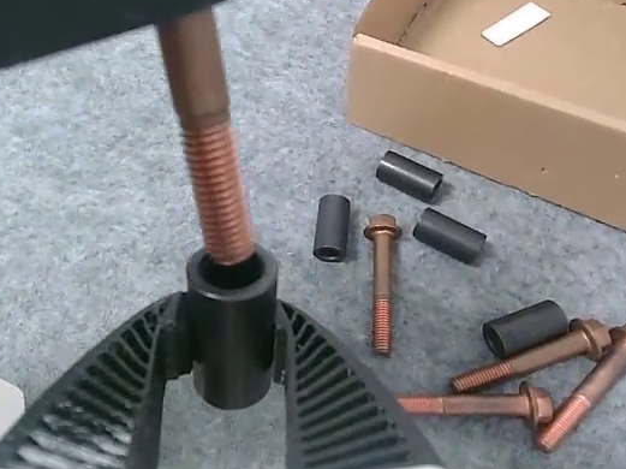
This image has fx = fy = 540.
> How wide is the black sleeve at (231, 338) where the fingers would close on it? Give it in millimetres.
Best guess: 20 mm.
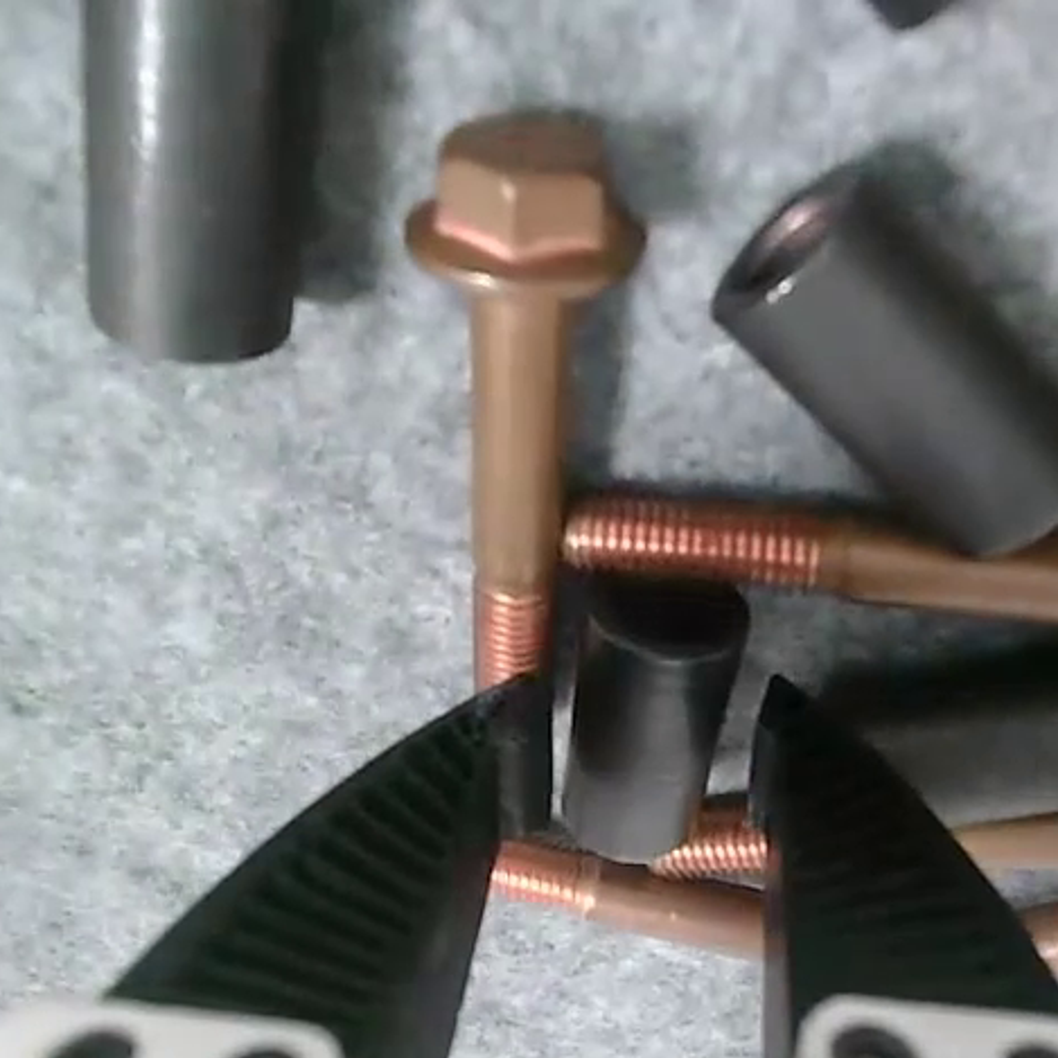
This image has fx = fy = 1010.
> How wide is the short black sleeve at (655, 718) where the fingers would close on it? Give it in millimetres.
Best guess: 17 mm.
